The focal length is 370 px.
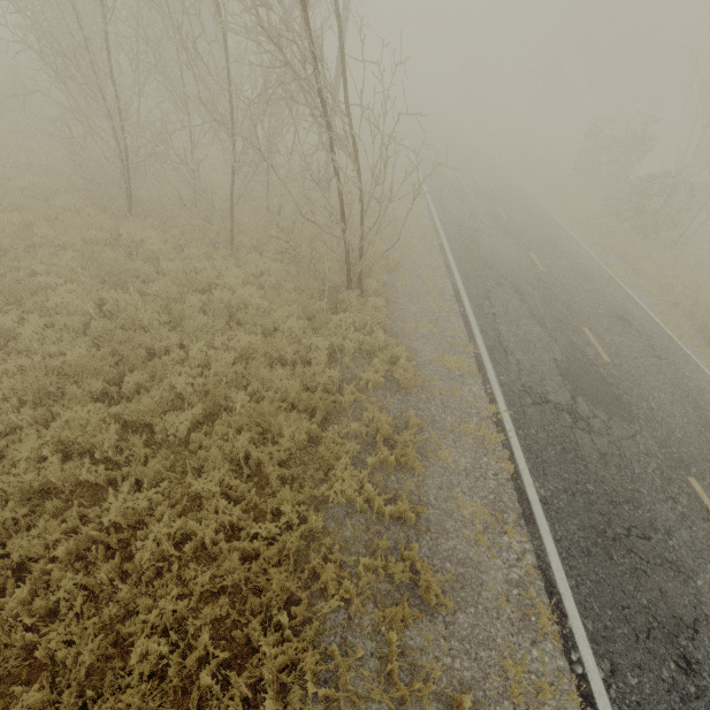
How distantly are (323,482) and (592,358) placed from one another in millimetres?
8226

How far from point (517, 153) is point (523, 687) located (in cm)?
3490

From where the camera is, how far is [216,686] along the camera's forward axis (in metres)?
4.08

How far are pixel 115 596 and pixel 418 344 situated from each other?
24.7 ft

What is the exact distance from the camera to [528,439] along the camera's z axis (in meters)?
7.60

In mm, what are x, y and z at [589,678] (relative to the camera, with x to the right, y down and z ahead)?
(3034, 4179, 4786)

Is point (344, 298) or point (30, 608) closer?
point (30, 608)

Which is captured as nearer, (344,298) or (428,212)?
(344,298)

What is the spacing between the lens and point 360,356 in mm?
8790

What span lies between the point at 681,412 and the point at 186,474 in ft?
36.8

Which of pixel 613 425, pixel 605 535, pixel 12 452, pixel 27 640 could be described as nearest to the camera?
pixel 27 640

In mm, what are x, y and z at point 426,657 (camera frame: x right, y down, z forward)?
(914, 3879, 4735)

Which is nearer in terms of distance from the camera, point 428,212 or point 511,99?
point 428,212

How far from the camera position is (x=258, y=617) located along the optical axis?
15.1 feet

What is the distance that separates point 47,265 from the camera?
8888 mm

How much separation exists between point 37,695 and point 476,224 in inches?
700

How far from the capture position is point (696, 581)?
5914 mm

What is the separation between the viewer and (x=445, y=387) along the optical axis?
8536 mm

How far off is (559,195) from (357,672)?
1083 inches

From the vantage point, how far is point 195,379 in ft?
22.7

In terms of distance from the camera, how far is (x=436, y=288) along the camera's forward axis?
11.9 m

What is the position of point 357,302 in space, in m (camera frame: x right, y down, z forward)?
(0.06, -1.39, 9.64)

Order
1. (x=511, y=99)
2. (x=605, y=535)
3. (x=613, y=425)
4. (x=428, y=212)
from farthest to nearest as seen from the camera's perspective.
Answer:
(x=511, y=99) → (x=428, y=212) → (x=613, y=425) → (x=605, y=535)
